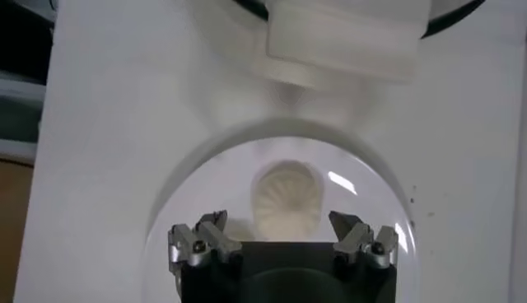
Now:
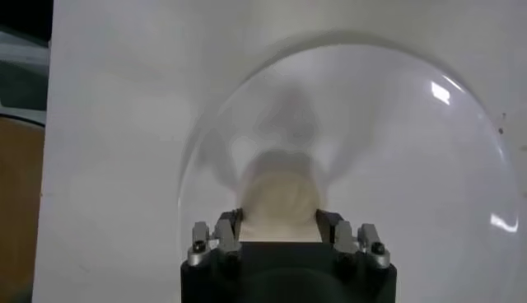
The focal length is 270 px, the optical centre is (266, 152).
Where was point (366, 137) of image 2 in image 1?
[300, 207]
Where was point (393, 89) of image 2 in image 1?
[321, 169]
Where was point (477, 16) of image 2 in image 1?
[391, 109]
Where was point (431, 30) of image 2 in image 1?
[356, 119]
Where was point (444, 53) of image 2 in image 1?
[366, 138]
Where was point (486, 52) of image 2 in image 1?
[399, 137]
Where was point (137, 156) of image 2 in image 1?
[108, 220]
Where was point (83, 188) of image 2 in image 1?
[59, 247]
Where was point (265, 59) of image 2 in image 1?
[220, 141]
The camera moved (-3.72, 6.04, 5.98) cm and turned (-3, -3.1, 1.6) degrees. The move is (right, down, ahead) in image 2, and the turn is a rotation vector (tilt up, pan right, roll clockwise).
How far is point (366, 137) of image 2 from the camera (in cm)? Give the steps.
Match in image 1: (300, 207)
Lens distortion: small
Without the rotation = (300, 207) rotated by (3, 3.1, -1.6) degrees = (316, 192)
Parallax in y = 192 − 137 = 55 px
Pixels from centre = 192 − 152 = 40 px
Depth = (focal length × move down − pixels from centre × move ahead) ÷ parallax = (270 × 6.04 − 40 × 5.98) ÷ 55 = (1630.8 − 239.2) ÷ 55 = 1391.6 ÷ 55 = 25.3 cm
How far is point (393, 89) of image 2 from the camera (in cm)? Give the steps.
Match in image 1: (321, 169)
Lens distortion: small
Without the rotation = (321, 169) rotated by (3, 3.1, -1.6) degrees = (337, 153)
Parallax in y = 153 − 89 = 64 px
Pixels from centre = 153 − 152 = 1 px
Depth = (focal length × move down − pixels from centre × move ahead) ÷ parallax = (270 × 6.04 − 1 × 5.98) ÷ 64 = (1630.8 − 5.98) ÷ 64 = 1624.82 ÷ 64 = 25.4 cm
